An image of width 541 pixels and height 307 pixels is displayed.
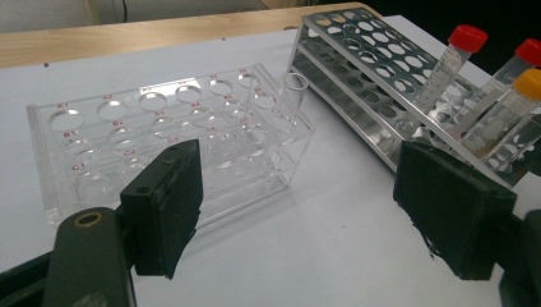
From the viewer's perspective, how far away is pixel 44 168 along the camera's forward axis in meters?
0.136

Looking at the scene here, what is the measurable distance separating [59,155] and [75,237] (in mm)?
107

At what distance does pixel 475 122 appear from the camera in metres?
0.233

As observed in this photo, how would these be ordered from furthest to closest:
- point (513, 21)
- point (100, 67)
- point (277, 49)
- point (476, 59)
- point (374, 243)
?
point (476, 59) > point (513, 21) > point (277, 49) > point (100, 67) > point (374, 243)

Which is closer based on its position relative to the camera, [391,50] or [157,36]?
[391,50]

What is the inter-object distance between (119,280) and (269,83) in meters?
0.183

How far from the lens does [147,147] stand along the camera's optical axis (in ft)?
0.516

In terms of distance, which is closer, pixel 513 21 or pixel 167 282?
pixel 167 282

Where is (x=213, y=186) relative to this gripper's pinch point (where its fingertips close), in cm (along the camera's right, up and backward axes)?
(-4.9, -2.0, -7.9)

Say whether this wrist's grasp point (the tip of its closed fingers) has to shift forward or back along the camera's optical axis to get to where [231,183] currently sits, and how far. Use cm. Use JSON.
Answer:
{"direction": "forward", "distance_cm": 8.5}

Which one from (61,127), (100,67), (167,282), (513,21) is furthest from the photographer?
(513,21)

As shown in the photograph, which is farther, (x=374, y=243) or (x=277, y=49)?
(x=277, y=49)

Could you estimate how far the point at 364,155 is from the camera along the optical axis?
288 mm

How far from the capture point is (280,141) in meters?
0.181

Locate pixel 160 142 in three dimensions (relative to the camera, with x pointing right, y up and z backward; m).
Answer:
(-0.064, 0.006, -0.161)

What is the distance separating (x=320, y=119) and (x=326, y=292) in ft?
0.588

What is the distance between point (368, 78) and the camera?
28.2 cm

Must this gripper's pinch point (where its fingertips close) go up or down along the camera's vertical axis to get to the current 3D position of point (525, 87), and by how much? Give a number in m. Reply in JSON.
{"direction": "up", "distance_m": 0.046}

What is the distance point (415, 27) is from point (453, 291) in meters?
0.497

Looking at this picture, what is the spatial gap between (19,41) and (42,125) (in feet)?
0.872

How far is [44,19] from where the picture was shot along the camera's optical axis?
58.06 inches

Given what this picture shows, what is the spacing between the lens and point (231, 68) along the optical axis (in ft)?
1.103

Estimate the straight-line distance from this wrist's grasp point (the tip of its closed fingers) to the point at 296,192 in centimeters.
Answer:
13.6

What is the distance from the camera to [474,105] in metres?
0.244

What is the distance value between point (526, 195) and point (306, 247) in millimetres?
265

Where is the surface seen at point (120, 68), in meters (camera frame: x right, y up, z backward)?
(-0.162, 0.092, -0.297)

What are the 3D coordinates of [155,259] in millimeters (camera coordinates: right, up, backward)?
(-30, -27, -71)
